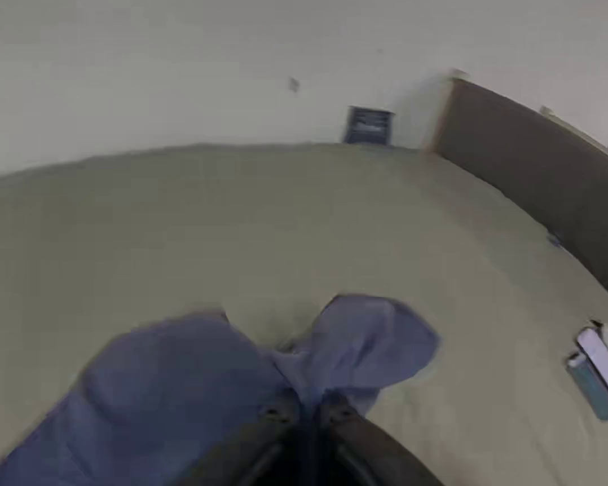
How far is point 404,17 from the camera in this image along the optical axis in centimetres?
87.8

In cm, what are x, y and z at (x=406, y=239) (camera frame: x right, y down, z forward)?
(20.2, -0.9, 61.2)

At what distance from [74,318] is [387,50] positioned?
3.681 feet

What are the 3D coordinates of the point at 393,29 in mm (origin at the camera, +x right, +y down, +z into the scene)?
(291, -719, 898)

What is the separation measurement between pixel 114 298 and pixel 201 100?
0.668 m

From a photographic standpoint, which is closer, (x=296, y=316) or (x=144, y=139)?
(x=296, y=316)

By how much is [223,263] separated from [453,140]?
899 millimetres

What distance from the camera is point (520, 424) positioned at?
320 millimetres

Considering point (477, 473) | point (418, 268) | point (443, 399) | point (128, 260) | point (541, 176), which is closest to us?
point (477, 473)

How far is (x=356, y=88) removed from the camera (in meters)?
0.997

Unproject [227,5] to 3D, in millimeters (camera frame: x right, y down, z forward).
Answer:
(-209, -643, 700)

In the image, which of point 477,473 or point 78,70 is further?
point 78,70

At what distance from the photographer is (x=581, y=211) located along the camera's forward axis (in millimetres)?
598

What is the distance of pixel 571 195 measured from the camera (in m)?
0.623

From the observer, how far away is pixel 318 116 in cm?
101.7

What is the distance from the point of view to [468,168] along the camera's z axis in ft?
3.073

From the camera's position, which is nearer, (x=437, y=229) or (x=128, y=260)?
(x=128, y=260)

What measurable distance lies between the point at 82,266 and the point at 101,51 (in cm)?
61.7

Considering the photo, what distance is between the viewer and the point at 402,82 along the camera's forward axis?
1040 millimetres

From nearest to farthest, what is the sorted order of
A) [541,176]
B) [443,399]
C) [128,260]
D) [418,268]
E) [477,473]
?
1. [477,473]
2. [443,399]
3. [128,260]
4. [418,268]
5. [541,176]

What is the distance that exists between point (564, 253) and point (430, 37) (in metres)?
0.856

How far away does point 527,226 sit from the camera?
0.705 m

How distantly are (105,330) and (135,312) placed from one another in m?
0.047
